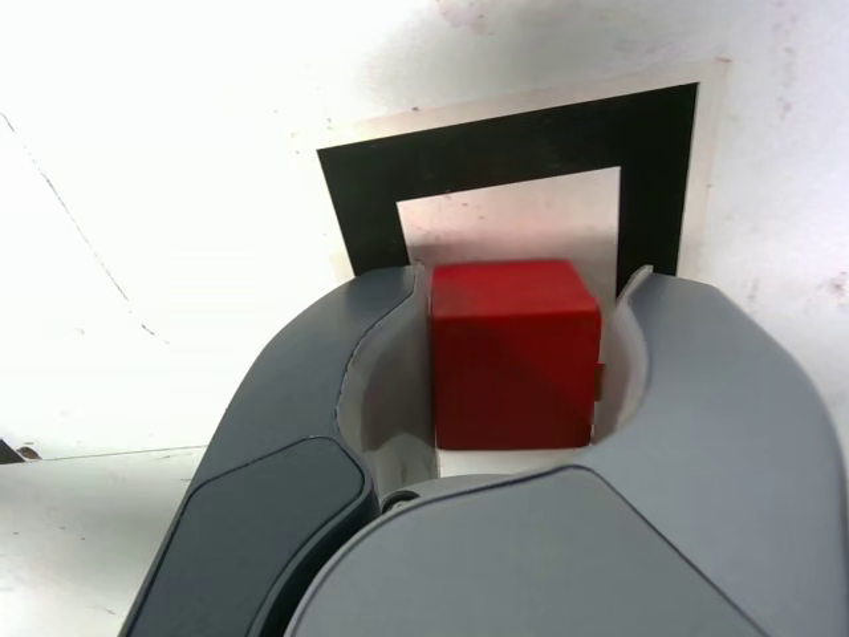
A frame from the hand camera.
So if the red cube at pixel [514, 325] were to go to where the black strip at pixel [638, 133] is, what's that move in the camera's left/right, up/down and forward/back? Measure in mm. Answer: 35 right, 49 up, 13 forward
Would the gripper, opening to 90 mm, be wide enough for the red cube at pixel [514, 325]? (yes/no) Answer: yes
